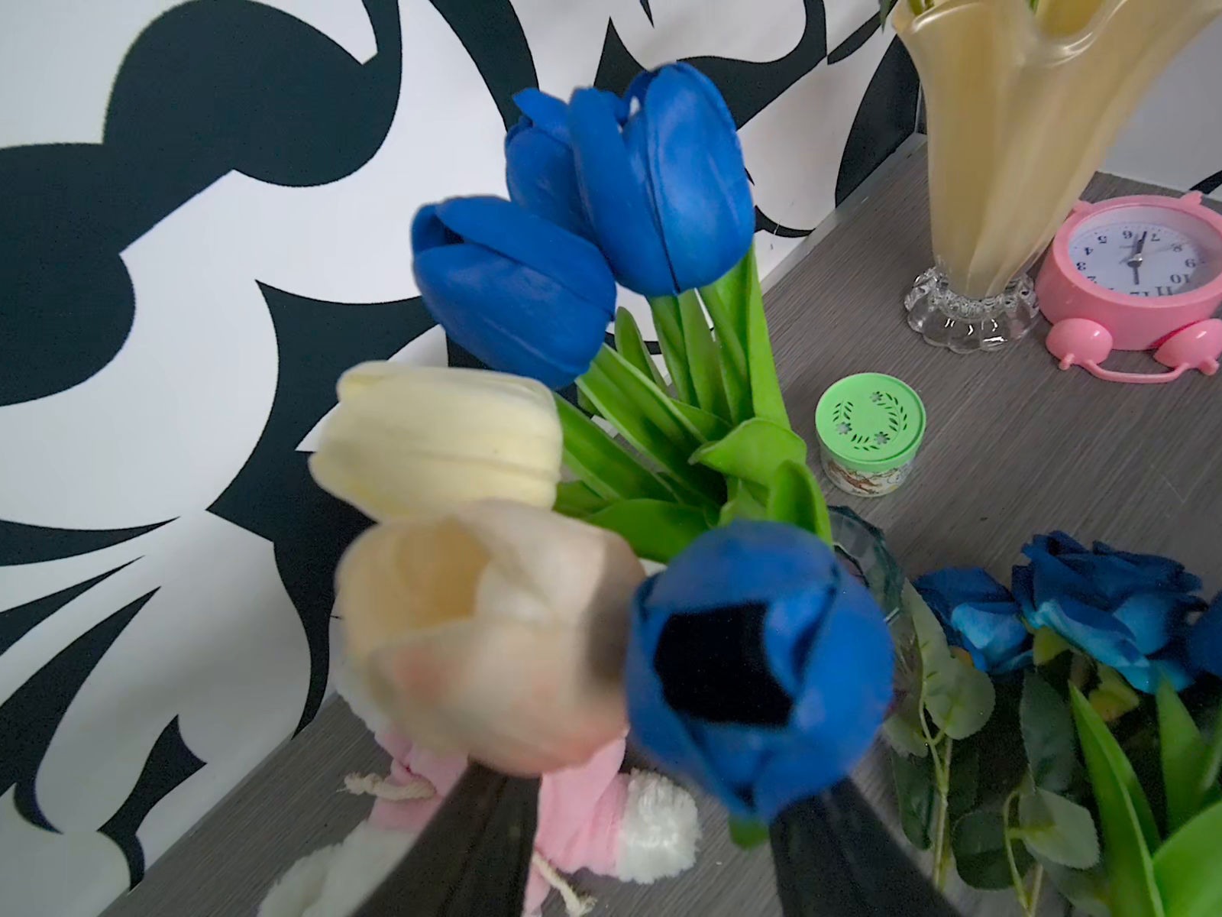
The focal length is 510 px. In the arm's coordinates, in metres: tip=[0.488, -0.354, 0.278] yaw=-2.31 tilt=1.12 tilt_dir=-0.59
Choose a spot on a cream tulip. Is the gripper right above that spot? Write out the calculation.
Cream tulip: at (479, 415)
Going straight down, the gripper lands at: (643, 730)
Error right in the image ≈ -0.018 m
Error up in the image ≈ 0.043 m
Image right, in the arm's axes = (cos(yaw), sin(yaw)) = (cos(-2.31), sin(-2.31)) = (-0.674, -0.739)
Image up, in the arm's axes = (-sin(yaw), cos(yaw)) = (0.739, -0.674)
Move = error right × image right + error up × image up = -0.018 × (-0.674, -0.739) + 0.043 × (0.739, -0.674) = (0.044, -0.016) m
Target = tip + move = (0.488, -0.354) + (0.044, -0.016) = (0.532, -0.370) m
Distance to move = √(0.044² + (-0.016)²) = 0.047 m
Lined up (within 0.02 m)? 0.047 ≥ 0.02, so no
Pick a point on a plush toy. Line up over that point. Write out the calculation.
Plush toy: at (616, 823)
Going straight down, the gripper lands at: (643, 730)
Error right in the image ≈ -0.080 m
Error up in the image ≈ -0.008 m
Image right, in the arm's axes = (cos(yaw), sin(yaw)) = (cos(-2.31), sin(-2.31)) = (-0.674, -0.739)
Image up, in the arm's axes = (-sin(yaw), cos(yaw)) = (0.739, -0.674)
Move = error right × image right + error up × image up = -0.080 × (-0.674, -0.739) + (-0.008) × (0.739, -0.674) = (0.048, 0.065) m
Target = tip + move = (0.488, -0.354) + (0.048, 0.065) = (0.536, -0.289) m
Distance to move = √(0.048² + 0.065²) = 0.081 m
Already lined up (within 0.02 m)? 0.081 ≥ 0.02, so no
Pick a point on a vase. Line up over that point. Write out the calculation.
Vase: at (1034, 84)
Going straight down, the gripper lands at: (643, 730)
Error right in the image ≈ 0.176 m
Error up in the image ≈ 0.249 m
Image right, in the arm's axes = (cos(yaw), sin(yaw)) = (cos(-2.31), sin(-2.31)) = (-0.674, -0.739)
Image up, in the arm's axes = (-sin(yaw), cos(yaw)) = (0.739, -0.674)
Move = error right × image right + error up × image up = 0.176 × (-0.674, -0.739) + 0.249 × (0.739, -0.674) = (0.065, -0.298) m
Target = tip + move = (0.488, -0.354) + (0.065, -0.298) = (0.553, -0.652) m
Distance to move = √(0.065² + (-0.298)²) = 0.305 m
Already lined up (within 0.02 m)? 0.305 ≥ 0.02, so no
